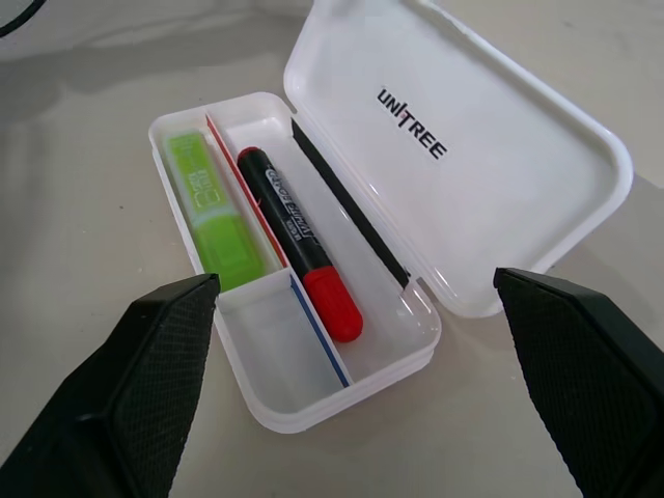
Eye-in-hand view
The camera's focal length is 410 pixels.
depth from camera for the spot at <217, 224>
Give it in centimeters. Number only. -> 20.8
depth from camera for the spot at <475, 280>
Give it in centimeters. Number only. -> 17.5
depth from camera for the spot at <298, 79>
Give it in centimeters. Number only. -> 26.4
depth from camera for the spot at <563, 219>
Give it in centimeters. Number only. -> 14.8
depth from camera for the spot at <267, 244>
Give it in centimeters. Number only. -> 21.5
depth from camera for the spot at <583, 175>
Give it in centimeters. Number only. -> 14.4
